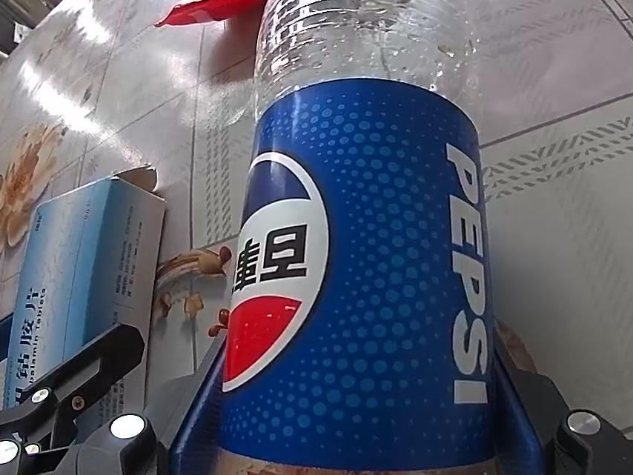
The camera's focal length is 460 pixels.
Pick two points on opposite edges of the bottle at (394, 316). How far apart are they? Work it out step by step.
Physical size ≈ 5.5 cm
Endpoints: (229, 316), (491, 316)
Size in pixels = 491 − 229 = 262 px
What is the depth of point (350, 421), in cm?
7.4
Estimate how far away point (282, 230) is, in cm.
9.1
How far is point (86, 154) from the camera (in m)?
0.26
